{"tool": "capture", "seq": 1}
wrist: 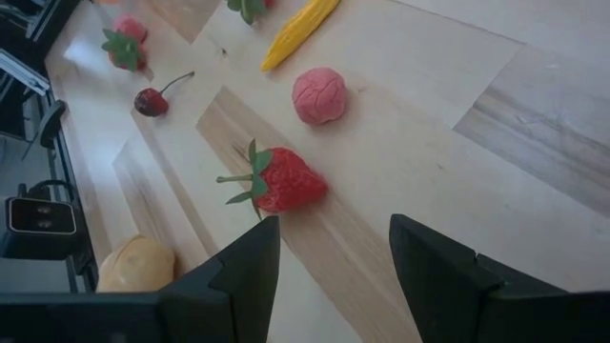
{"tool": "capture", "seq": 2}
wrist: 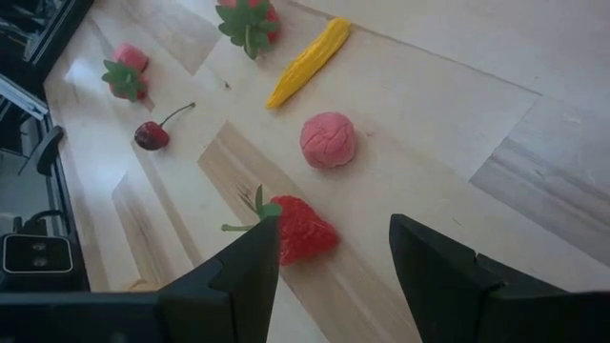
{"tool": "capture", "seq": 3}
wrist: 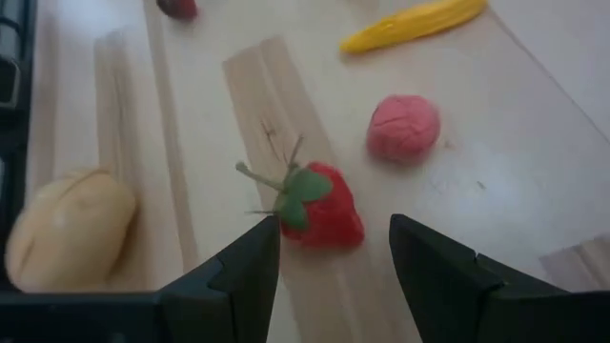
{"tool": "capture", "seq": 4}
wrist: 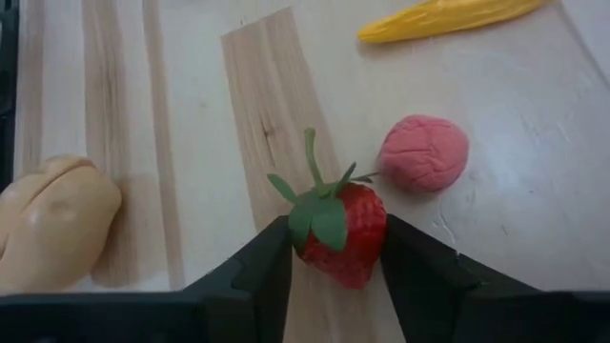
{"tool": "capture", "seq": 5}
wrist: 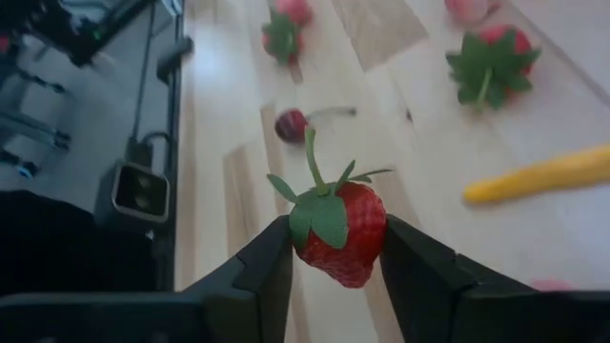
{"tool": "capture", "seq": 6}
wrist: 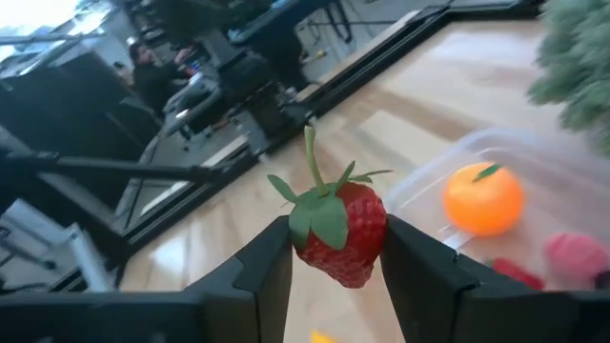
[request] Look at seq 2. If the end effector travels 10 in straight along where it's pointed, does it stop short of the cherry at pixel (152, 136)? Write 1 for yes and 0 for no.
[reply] 0
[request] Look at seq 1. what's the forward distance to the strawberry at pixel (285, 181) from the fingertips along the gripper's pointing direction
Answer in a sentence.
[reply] Moving straight along its axis, the tool tip reaches the level of the strawberry at pixel (285, 181) after 1.3 in.
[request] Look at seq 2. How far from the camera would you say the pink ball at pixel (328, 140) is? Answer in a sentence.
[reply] The pink ball at pixel (328, 140) is at a depth of 5.7 in.
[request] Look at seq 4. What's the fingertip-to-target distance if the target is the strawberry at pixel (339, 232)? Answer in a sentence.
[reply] The separation between the fingertips and the strawberry at pixel (339, 232) measures 0.8 in.
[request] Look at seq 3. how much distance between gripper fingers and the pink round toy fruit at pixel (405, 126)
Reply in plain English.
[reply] Straight-line range from the fingertips to the pink round toy fruit at pixel (405, 126): 1.8 in.
